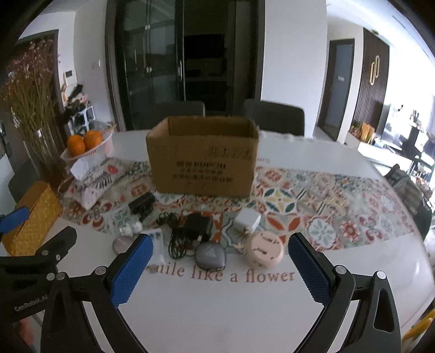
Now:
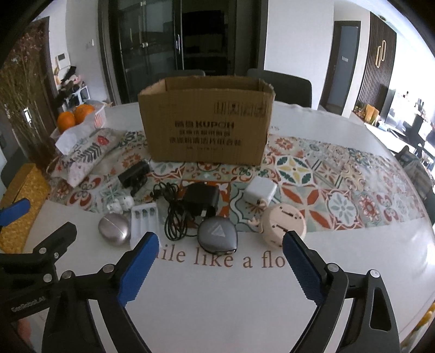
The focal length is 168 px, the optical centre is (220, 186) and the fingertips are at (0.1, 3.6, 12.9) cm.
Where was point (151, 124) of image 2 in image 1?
[156, 162]
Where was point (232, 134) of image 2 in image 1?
[224, 173]
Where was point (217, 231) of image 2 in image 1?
[210, 253]
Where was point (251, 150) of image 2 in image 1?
[240, 185]
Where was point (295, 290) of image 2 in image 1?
[274, 301]
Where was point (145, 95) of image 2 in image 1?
[151, 138]
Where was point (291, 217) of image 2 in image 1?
[270, 242]
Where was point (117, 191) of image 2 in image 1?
[127, 216]
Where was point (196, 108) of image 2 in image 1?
[194, 152]
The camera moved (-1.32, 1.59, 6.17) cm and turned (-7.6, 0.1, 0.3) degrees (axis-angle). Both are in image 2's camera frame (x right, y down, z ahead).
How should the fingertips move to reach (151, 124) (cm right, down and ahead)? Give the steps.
Match in image 1: (156, 162)
Lens distortion: too large to triangulate
Estimated depth ≈ 27.4 cm
Right of the camera ≈ -12.6 cm
Down from the camera ≈ -11.4 cm
From the fingertips = (right, down, depth) − fingertips = (-12.6, -11.4, 27.4) − (0.1, 3.6, 12.9) = (-12.7, -15.0, 14.5) cm
Between the fingers? no
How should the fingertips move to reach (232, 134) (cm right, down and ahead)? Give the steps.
Match in image 1: (224, 173)
Lens distortion: too large to triangulate
Estimated depth ≈ 27.6 cm
Right of the camera ≈ 2.1 cm
Down from the camera ≈ -9.0 cm
From the fingertips = (right, down, depth) − fingertips = (2.1, -9.0, 27.6) − (0.1, 3.6, 12.9) = (2.0, -12.6, 14.7) cm
Between the fingers? no
